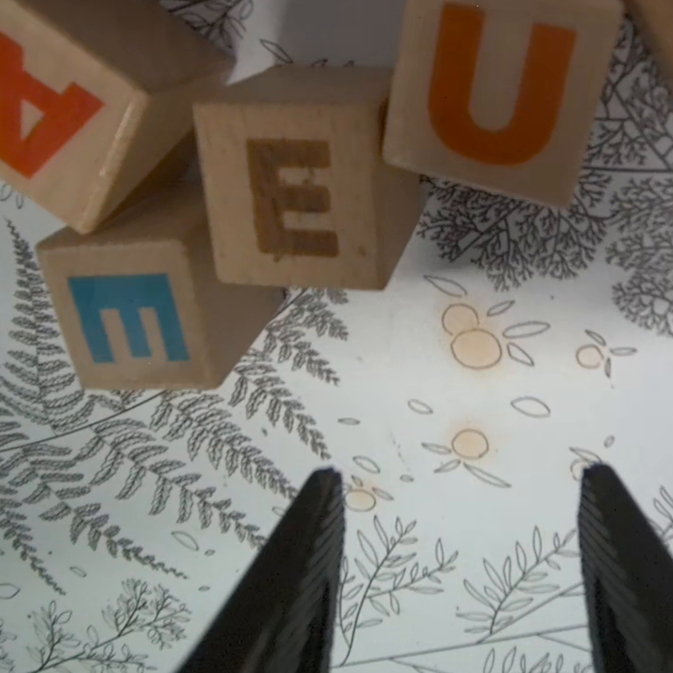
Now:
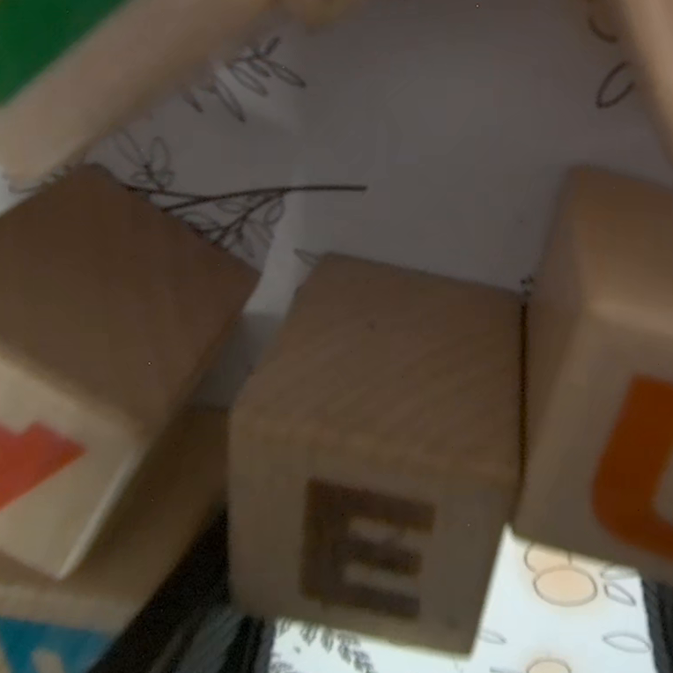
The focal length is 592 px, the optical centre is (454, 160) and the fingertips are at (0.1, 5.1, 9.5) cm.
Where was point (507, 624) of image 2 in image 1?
[432, 394]
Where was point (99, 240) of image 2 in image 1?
[121, 9]
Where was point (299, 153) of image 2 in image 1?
out of view
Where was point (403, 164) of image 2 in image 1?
out of view
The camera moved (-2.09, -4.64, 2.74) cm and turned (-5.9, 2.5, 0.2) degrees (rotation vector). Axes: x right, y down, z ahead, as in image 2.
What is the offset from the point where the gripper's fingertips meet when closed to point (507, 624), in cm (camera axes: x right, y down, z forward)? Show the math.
Match in image 1: (432, 394)
Lens distortion: small
With the camera's turn undone = (432, 394) rotated by (5.9, -2.5, -0.2) degrees = (408, 327)
Parallax in y = 327 - 624 = -297 px
Pixels from centre = 327 - 160 = 167 px
Depth = (focal length * move down - pixels from centre * move ahead) / parallax = (592 * (-4.64) - 167 * 2.74) / (-297) = (-2746.88 - 457.58) / (-297) = -3204.46 / (-297) = 10.8 cm
Right of the camera ≈ 1.0 cm
Down from the camera ≈ 7.9 cm
From the fingertips = (right, down, depth) - fingertips = (1.0, 7.9, 10.8) - (0.1, 5.1, 9.5) = (0.9, 2.8, 1.3) cm
If I closed now, would that point be between the fingertips? no
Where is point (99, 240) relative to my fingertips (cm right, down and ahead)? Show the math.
Match in image 1: (121, 9)
Lens distortion: small
With the camera's turn undone = (121, 9) rotated by (5.9, -2.5, -0.2) degrees = (74, -62)
Parallax in y = -62 - 240 = -302 px
Pixels from centre = -62 - 160 = -222 px
Depth = (focal length * move down - pixels from centre * move ahead) / parallax = (592 * (-4.64) - (-222) * 2.74) / (-302) = (-2746.88 - (-608.28)) / (-302) = -2138.6 / (-302) = 7.1 cm
Right of the camera = (x - centre x) * depth / focal length = (99 - 454) * 7.1 / 592 = -4.3 cm
Down from the camera = (y - centre y) * depth / focal length = (240 - 160) * 7.1 / 592 = 1.0 cm
From the fingertips = (right, down, depth) - fingertips = (-4.3, 1.0, 7.1) - (0.1, 5.1, 9.5) = (-4.4, -4.1, -2.4) cm
If I closed now, would that point be between the fingertips? no
